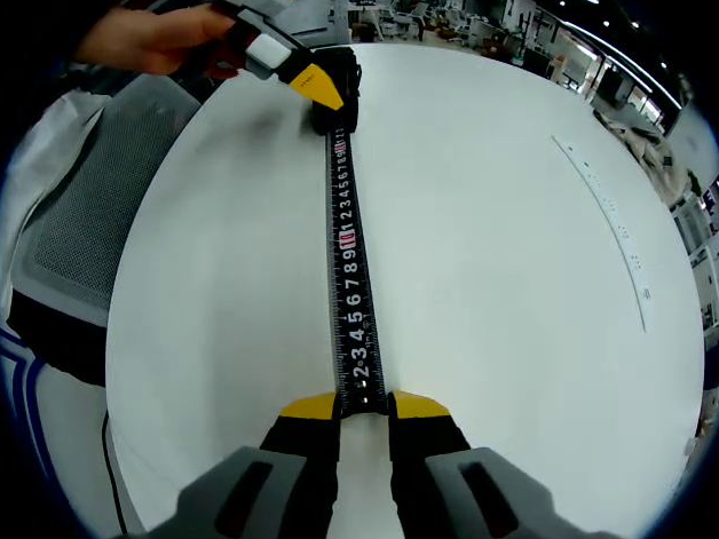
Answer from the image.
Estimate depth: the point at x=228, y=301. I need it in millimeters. 151
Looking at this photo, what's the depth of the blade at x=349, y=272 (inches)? 5.7
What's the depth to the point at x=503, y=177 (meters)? 0.192
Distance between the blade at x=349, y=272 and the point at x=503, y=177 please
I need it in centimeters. 17.6
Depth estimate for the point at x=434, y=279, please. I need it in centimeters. 15.2
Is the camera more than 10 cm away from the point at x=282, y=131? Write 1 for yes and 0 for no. 1
